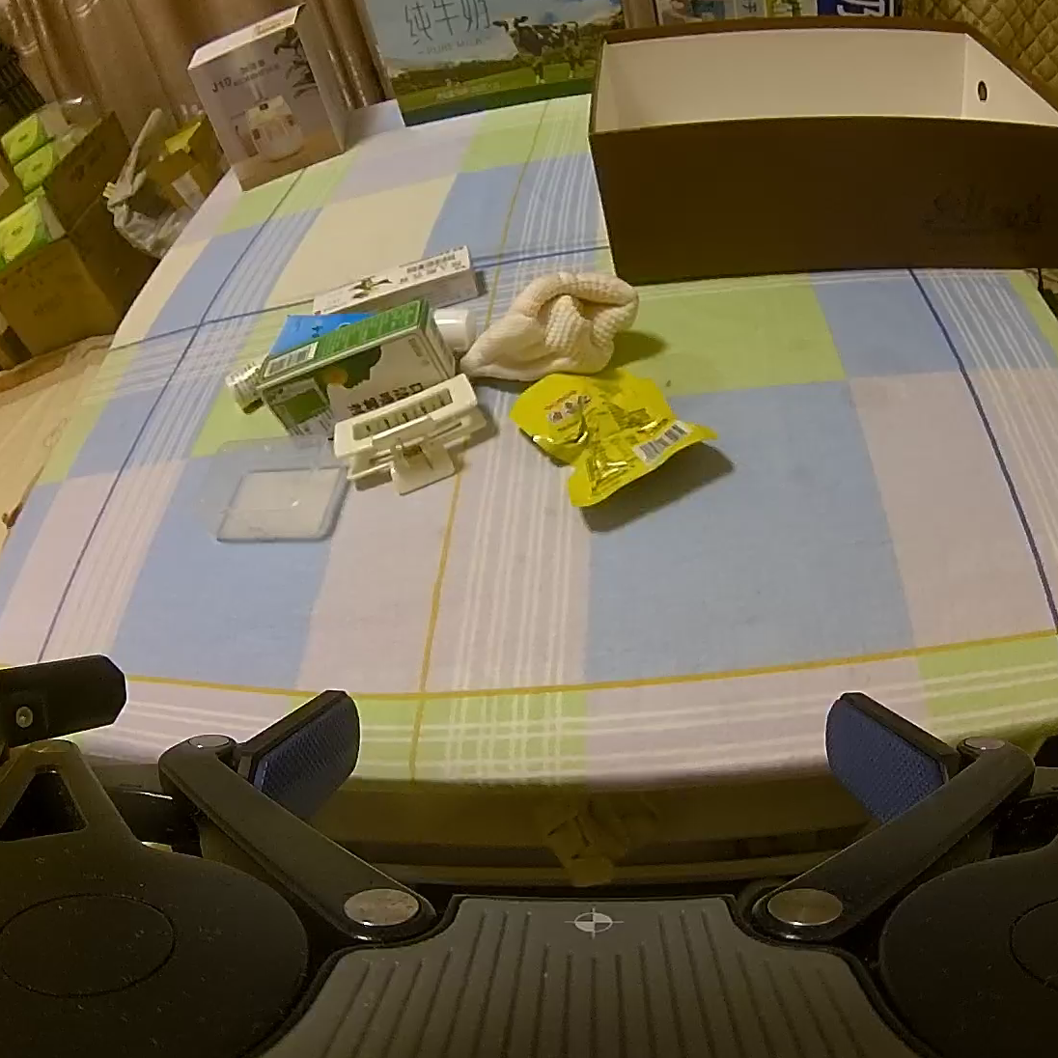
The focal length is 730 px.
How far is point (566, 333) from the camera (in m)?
0.394
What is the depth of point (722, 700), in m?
0.298
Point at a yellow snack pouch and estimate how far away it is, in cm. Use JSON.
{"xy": [612, 427], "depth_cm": 37.5}
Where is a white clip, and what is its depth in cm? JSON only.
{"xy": [408, 439], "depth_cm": 38.6}
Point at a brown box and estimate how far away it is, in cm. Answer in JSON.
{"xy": [751, 148], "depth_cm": 38.5}
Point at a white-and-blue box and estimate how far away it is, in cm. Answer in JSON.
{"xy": [505, 16], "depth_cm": 63.1}
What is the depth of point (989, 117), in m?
0.492
